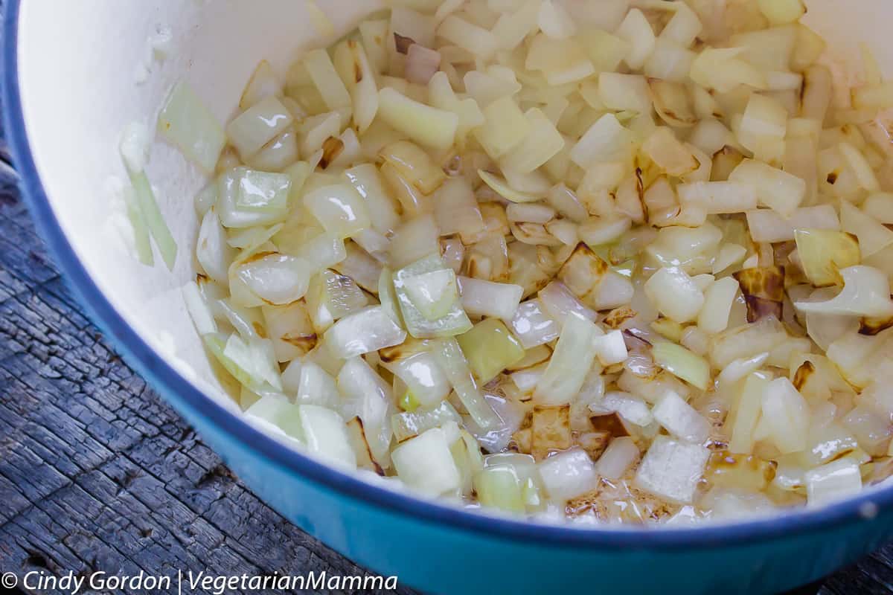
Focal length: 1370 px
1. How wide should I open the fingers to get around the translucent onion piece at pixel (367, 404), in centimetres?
0.9 centimetres
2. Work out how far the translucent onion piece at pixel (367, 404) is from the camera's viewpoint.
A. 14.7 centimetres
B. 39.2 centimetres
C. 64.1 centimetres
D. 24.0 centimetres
D. 24.0 centimetres
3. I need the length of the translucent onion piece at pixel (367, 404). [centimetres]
2.0 centimetres
